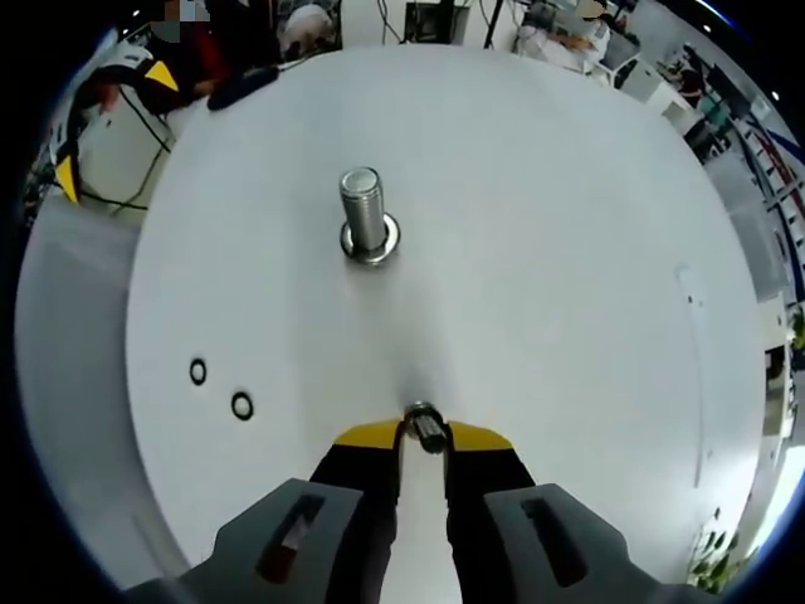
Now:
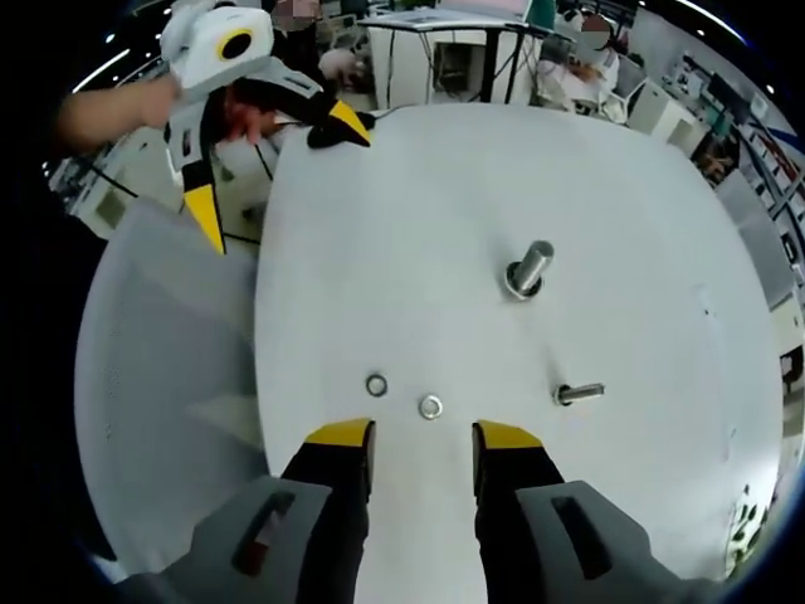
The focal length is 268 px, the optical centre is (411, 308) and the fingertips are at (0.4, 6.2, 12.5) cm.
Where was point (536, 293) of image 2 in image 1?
[396, 257]
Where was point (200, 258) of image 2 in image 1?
[93, 239]
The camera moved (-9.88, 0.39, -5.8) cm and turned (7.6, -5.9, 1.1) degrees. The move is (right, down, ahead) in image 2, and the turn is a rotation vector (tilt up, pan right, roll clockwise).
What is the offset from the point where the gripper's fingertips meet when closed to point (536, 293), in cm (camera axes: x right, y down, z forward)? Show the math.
In image 1: (396, 257)
Lens distortion: too large to triangulate
Estimated depth ≈ 21.1 cm
Right of the camera ≈ 10.7 cm
Down from the camera ≈ -1.2 cm
From the fingertips = (right, down, depth) − fingertips = (10.7, -1.2, 21.1) − (0.4, 6.2, 12.5) = (10.3, -7.4, 8.6) cm
Is that point where the fingertips would close? no
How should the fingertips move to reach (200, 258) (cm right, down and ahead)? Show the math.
In image 1: (93, 239)
Lens distortion: too large to triangulate
Estimated depth ≈ 21.0 cm
Right of the camera ≈ -21.9 cm
Down from the camera ≈ -5.1 cm
From the fingertips = (right, down, depth) − fingertips = (-21.9, -5.1, 21.0) − (0.4, 6.2, 12.5) = (-22.3, -11.3, 8.5) cm
Is that point where the fingertips would close? no
